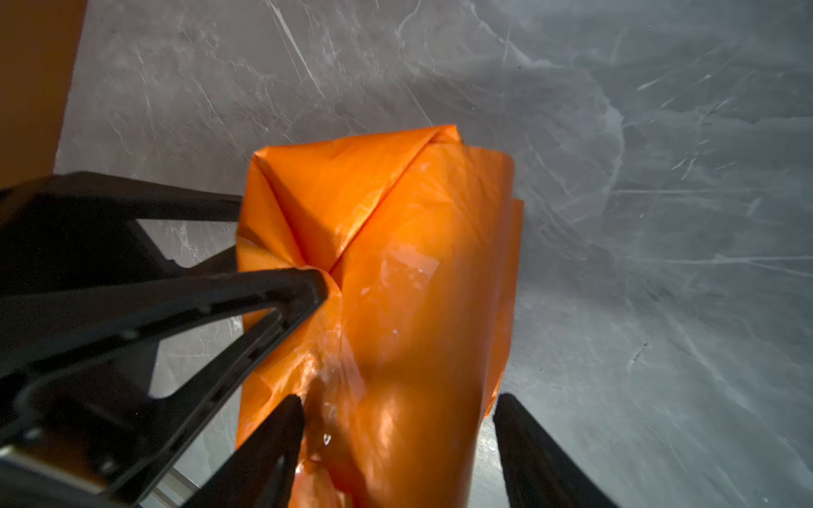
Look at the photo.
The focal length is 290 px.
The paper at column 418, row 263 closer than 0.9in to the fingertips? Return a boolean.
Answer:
False
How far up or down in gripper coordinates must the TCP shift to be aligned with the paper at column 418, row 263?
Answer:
Up 1.8in
